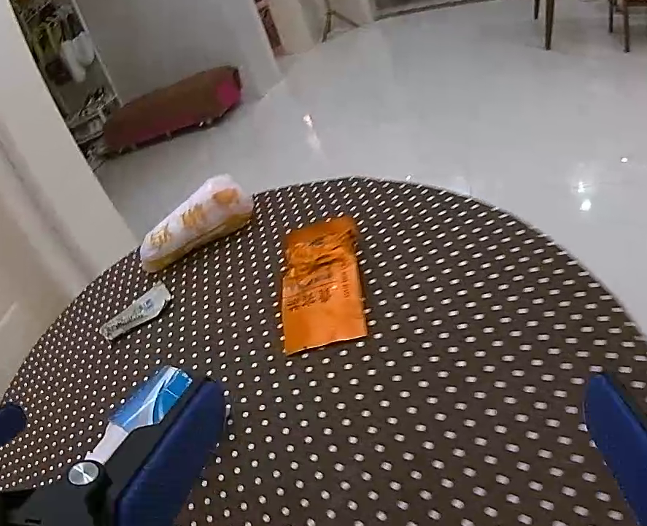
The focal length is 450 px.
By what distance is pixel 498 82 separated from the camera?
7.024 feet

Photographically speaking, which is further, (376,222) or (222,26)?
(222,26)

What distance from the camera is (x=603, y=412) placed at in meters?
0.089

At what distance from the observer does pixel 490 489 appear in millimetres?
181

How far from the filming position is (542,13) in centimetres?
292.8

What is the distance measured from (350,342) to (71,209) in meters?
1.825

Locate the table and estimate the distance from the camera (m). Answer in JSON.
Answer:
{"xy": [476, 385], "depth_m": 0.225}

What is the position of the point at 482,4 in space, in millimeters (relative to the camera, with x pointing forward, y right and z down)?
(3595, 1421, -2484)

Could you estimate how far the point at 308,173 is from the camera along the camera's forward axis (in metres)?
2.028

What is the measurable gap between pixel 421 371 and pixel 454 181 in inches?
57.94

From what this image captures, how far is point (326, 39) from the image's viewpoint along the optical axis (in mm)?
4100

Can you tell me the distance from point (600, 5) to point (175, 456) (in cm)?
422.2

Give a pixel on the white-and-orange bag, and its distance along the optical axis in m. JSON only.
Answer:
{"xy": [199, 222], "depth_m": 0.394}

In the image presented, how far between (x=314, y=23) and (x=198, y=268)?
14.238 ft

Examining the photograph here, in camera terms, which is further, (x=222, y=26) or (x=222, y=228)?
(x=222, y=26)

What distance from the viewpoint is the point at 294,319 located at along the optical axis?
30.3cm

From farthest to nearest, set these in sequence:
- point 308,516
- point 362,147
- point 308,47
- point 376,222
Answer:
point 308,47
point 362,147
point 376,222
point 308,516

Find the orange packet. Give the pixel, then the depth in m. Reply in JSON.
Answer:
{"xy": [324, 288], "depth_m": 0.307}

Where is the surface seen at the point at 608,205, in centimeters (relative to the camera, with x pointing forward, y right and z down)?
(122.9, 90.4, -18.5)

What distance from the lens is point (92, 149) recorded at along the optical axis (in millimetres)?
3613
